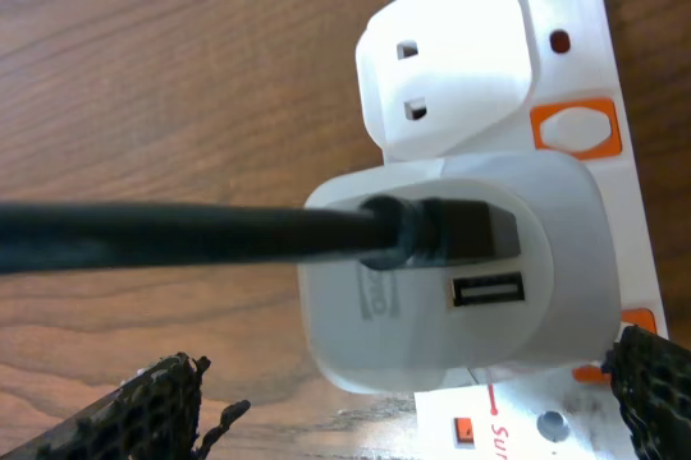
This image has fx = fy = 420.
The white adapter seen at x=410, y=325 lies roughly 0.8 inches from the fingertips.
